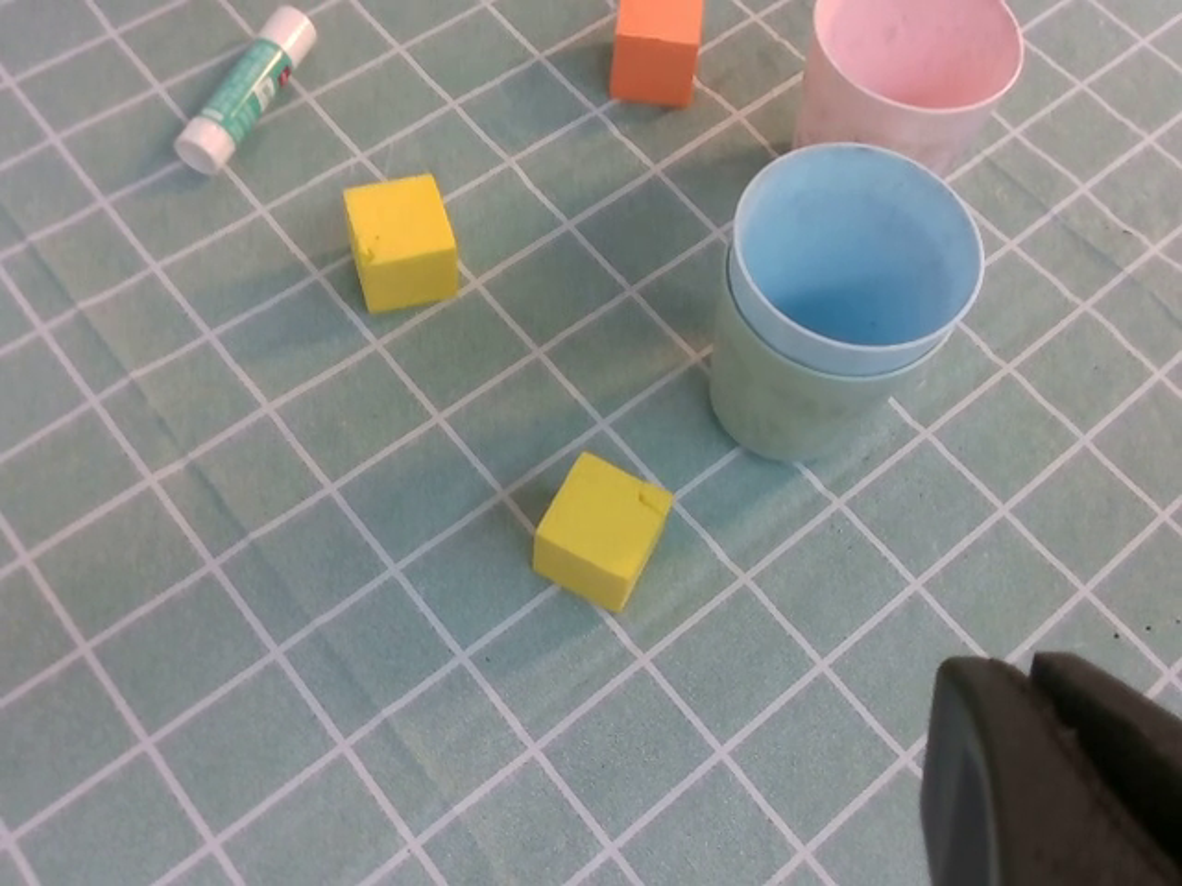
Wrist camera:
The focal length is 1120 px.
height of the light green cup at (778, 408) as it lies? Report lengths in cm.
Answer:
7.5cm
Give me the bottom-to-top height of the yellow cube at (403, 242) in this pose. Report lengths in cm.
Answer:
3.8cm
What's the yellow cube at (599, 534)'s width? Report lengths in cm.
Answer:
3.6cm
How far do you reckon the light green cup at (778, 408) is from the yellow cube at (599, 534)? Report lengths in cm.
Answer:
7.5cm
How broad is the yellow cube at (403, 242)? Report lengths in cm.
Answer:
3.8cm
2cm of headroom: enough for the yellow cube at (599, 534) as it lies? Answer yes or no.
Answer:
No
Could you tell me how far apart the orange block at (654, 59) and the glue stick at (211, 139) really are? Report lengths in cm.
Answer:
18.4cm
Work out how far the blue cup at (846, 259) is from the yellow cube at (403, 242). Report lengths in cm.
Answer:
16.0cm
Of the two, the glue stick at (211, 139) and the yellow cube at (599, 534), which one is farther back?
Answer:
The glue stick
